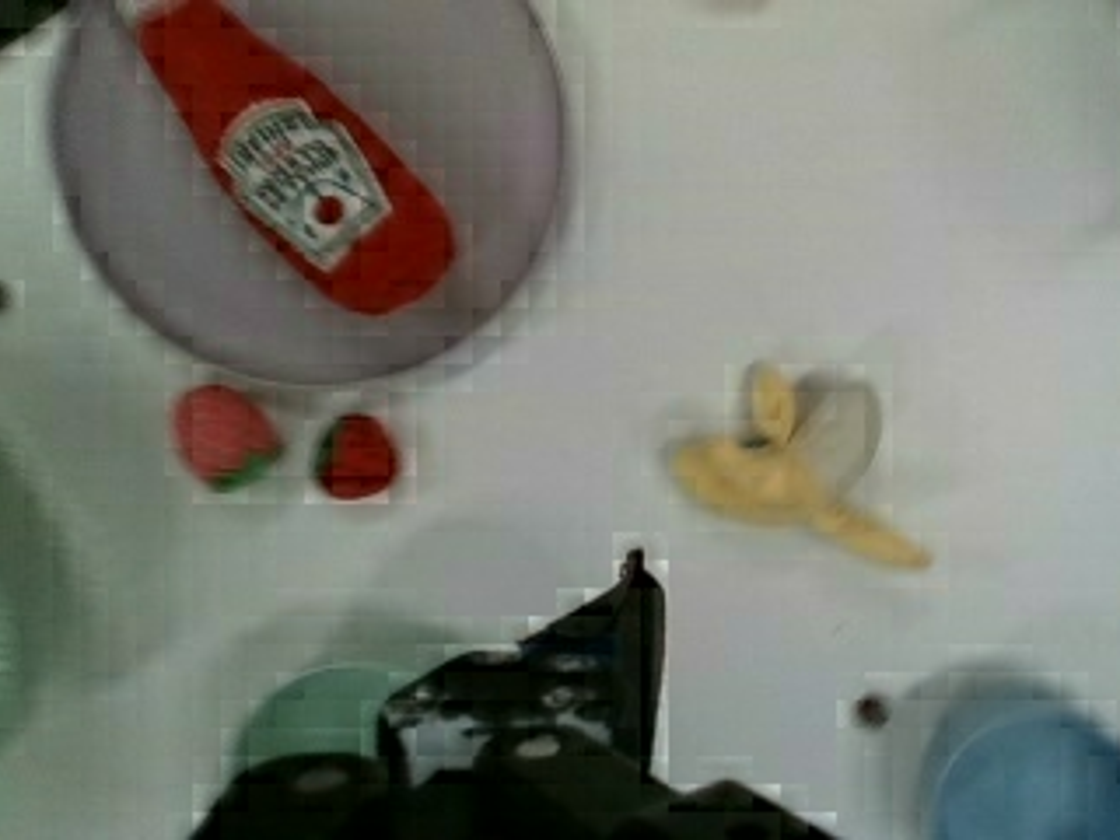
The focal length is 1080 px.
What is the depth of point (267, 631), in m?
0.512
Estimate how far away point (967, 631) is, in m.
0.505
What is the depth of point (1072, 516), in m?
0.508
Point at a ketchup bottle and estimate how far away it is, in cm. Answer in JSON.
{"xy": [323, 187], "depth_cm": 47.6}
